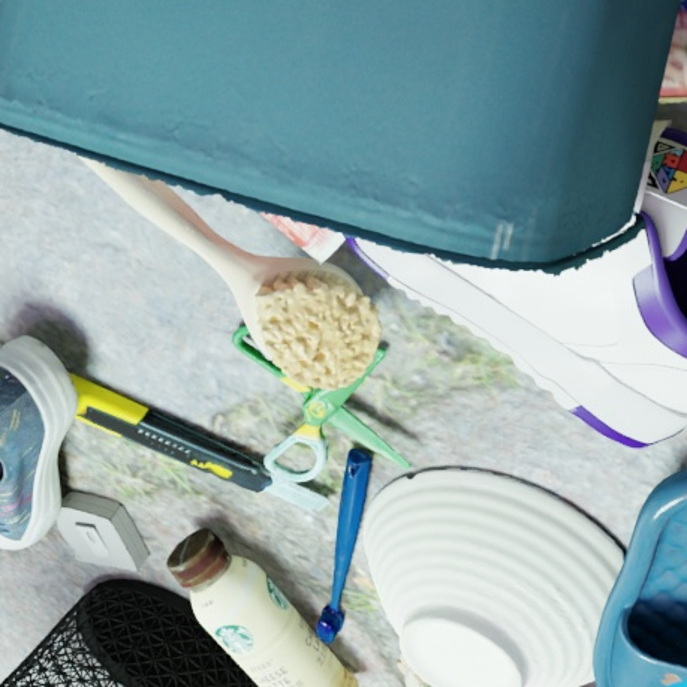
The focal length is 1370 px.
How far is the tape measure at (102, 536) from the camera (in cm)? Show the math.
Opposite edges: (56, 527), (148, 552)
Physical span across the line of sight ≈ 6.9 cm
Span in pixels = √((148 − 56)² + (552 − 527)²) = 95 px
Depth = focal length × physical span / span in pixels = 1370 × 6.9 / 95 = 99.5 cm
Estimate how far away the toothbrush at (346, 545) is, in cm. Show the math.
Opposite edges: (362, 447), (325, 644)
Physical span across the line of sight ≈ 12.7 cm
Span in pixels = √((362 − 325)² + (644 − 447)²) = 200 px
Depth = focal length × physical span / span in pixels = 1370 × 12.7 / 200 = 87.0 cm
